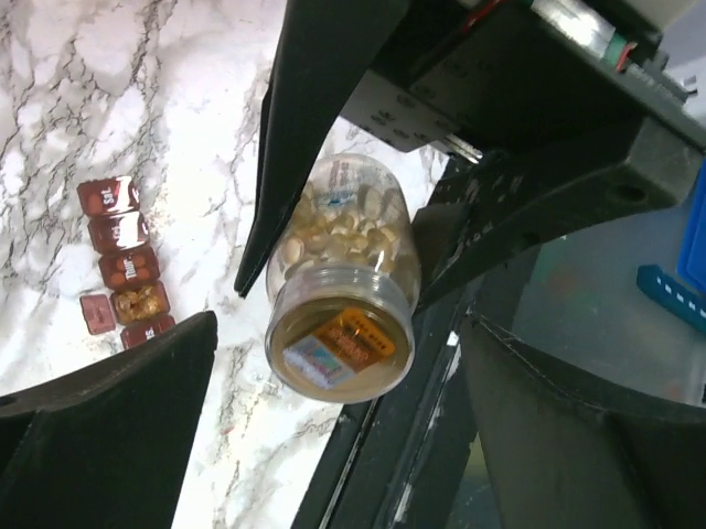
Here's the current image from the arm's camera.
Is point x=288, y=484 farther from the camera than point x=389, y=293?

Yes

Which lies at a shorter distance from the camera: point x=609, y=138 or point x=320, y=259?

Point x=609, y=138

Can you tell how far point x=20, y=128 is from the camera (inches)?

Roughly 13.0 inches

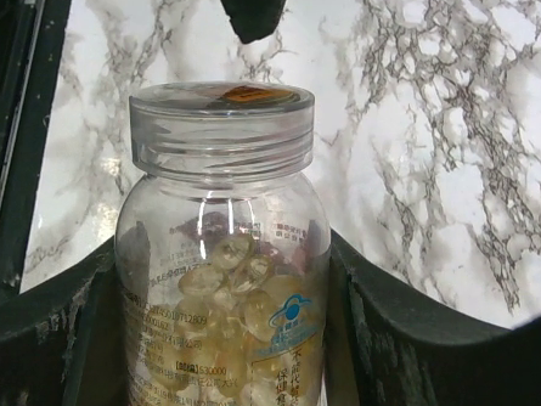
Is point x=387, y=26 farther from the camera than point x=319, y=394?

Yes

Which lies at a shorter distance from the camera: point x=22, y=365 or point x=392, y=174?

Point x=22, y=365

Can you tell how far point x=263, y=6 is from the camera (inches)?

Roughly 5.5 inches

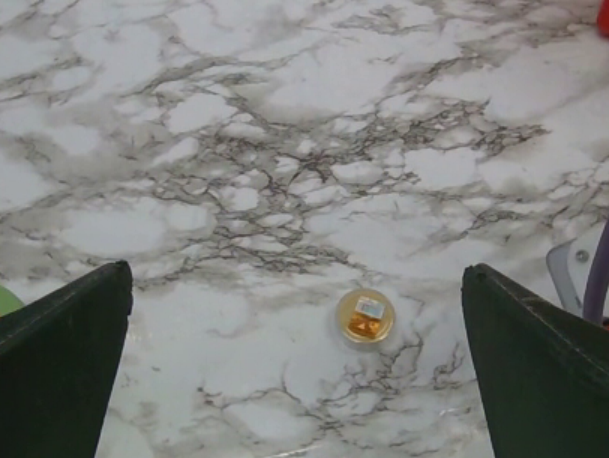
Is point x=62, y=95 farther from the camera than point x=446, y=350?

Yes

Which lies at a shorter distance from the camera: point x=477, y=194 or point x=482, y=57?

Point x=477, y=194

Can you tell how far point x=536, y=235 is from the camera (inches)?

Roughly 16.9 inches

